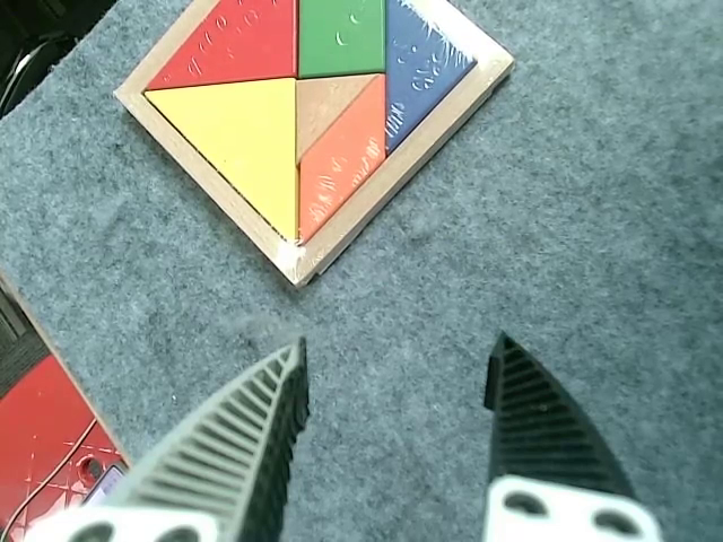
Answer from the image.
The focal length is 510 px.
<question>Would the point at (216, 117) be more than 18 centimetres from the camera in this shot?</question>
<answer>Yes.</answer>
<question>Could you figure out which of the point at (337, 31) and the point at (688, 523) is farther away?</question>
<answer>point at (337, 31)</answer>
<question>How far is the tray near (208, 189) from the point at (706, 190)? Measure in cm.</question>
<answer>20.5</answer>
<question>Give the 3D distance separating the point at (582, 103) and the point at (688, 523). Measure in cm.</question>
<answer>16.8</answer>
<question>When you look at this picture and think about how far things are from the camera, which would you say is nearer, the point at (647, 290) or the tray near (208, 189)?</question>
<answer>point at (647, 290)</answer>
